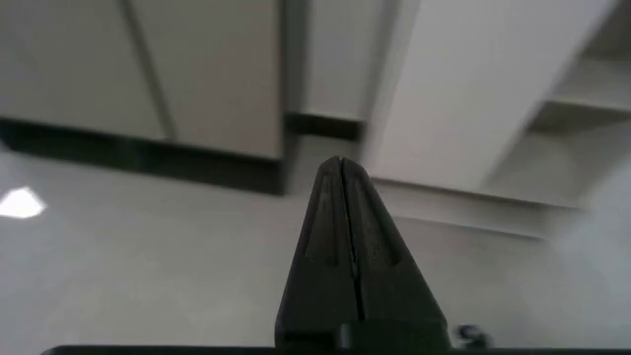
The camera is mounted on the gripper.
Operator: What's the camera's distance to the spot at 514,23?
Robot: approximately 0.393 m
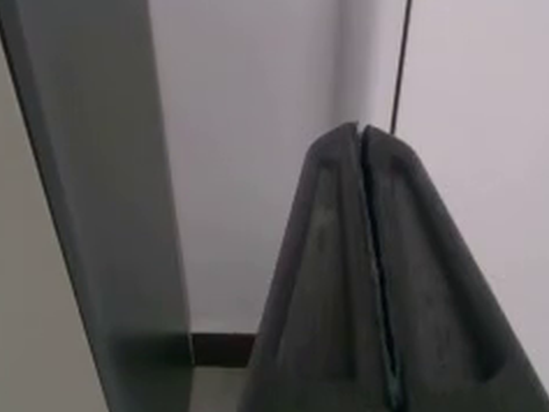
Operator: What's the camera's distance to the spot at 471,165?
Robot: approximately 0.376 m
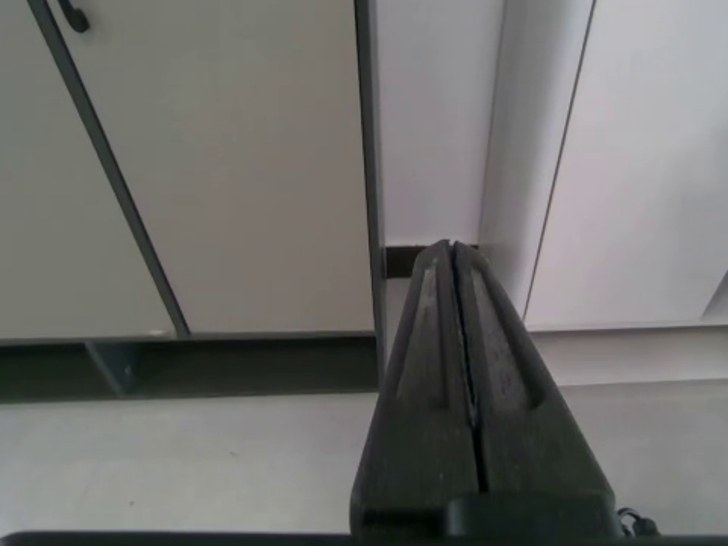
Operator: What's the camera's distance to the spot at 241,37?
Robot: approximately 0.376 m
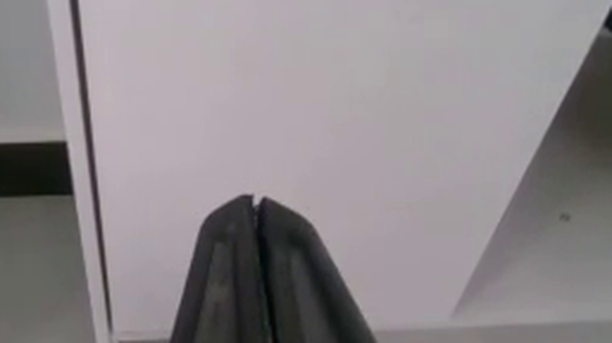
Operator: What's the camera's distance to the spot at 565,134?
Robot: approximately 0.648 m
